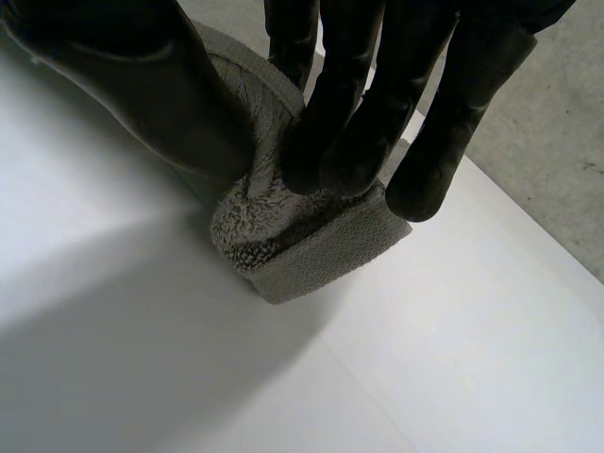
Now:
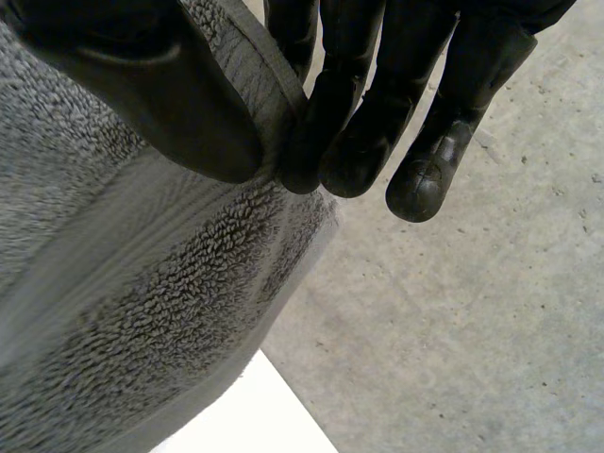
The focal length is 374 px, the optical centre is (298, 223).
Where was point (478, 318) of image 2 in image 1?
out of view
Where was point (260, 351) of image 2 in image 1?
[497, 188]
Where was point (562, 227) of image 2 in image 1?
out of view
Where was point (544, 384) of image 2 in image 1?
out of view
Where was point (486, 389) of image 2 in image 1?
out of view
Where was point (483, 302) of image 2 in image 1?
out of view
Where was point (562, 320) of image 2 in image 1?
out of view
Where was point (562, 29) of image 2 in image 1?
out of view
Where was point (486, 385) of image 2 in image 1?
out of view
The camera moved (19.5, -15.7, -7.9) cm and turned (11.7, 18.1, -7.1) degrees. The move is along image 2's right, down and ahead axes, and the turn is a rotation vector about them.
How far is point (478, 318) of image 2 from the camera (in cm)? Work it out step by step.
In image 1: out of view, so can't triangulate
Depth by eye: about 64.3 cm
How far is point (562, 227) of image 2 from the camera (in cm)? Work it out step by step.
In image 1: out of view, so can't triangulate
Depth by eye: about 59.9 cm
